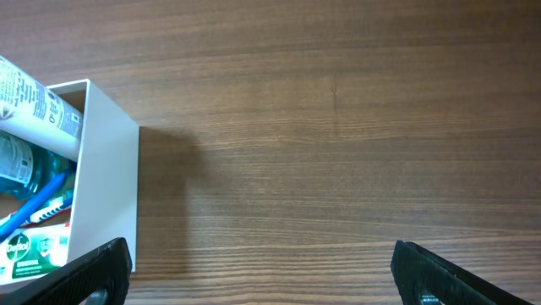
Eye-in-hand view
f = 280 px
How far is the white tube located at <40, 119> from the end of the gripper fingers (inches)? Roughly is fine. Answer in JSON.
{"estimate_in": 10}

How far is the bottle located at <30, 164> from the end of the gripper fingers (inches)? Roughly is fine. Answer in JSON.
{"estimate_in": 14}

